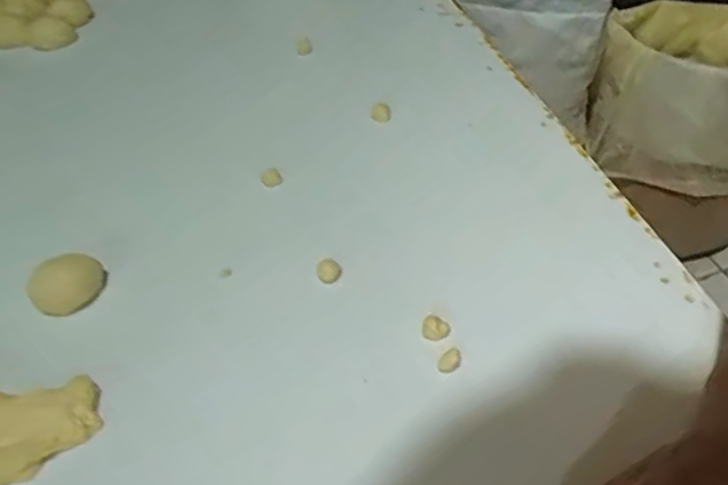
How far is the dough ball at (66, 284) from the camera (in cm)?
52.0
